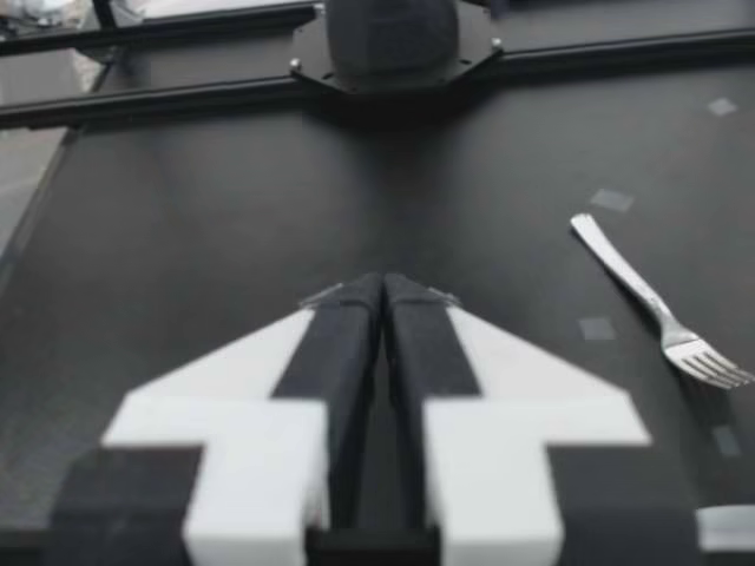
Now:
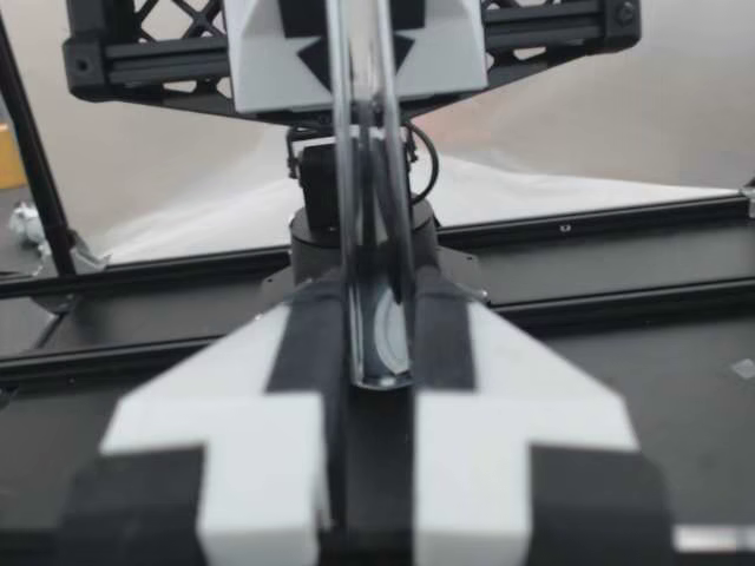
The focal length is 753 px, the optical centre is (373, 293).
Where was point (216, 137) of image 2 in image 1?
out of view
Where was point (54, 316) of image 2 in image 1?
[102, 66]
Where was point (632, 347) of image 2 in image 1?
[626, 89]
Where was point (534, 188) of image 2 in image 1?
out of view
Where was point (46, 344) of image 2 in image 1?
[100, 89]
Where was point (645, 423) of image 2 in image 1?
[628, 148]
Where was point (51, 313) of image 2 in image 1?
[98, 63]
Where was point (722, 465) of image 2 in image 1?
[687, 178]
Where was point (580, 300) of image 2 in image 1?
[584, 48]
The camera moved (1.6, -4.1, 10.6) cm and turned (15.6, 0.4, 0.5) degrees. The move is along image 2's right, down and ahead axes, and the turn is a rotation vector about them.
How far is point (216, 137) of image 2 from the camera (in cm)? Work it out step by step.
In image 1: out of view, so can't triangulate
Estimated depth ≈ 82.9 cm
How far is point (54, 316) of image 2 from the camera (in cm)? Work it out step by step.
In image 1: (102, 66)
Lens distortion: small
Corrected for the turn = (102, 66) rotated by (-15.6, -0.4, -0.5) degrees = (107, 280)
Parallax in x = 107 − 54 = 53 px
Pixels from centre = 107 − 373 = -266 px
Depth = (focal length × move right − pixels from centre × move ahead) / parallax = (753 × 1.6 − (-266) × 10.6) / 53 = (1204.8 − (-2819.6)) / 53 = 4024.4 / 53 = 75.9 cm
